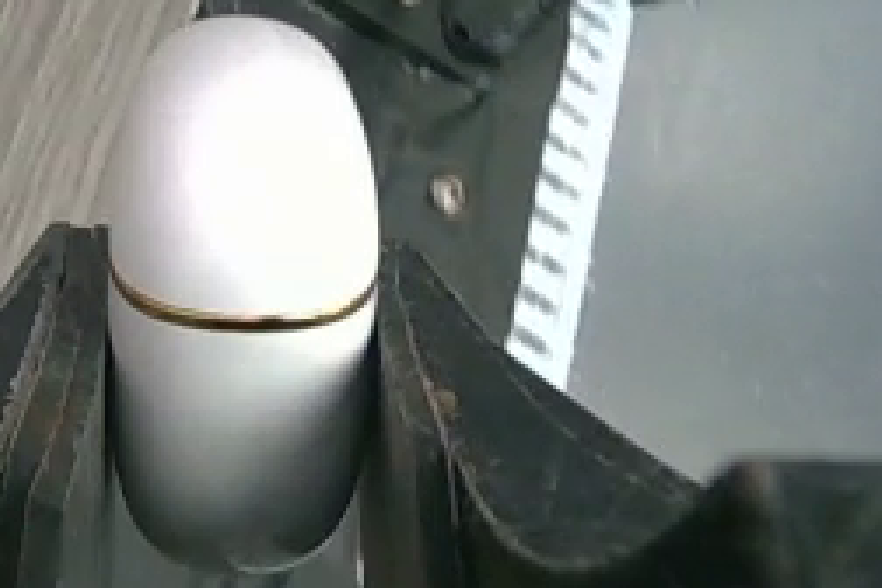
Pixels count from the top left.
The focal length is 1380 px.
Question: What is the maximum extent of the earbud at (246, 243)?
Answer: Around 47 mm long.

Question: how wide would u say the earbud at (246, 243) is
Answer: I'd put it at 21 mm.

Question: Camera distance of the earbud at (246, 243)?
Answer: It's roughly 109 mm from the lens.

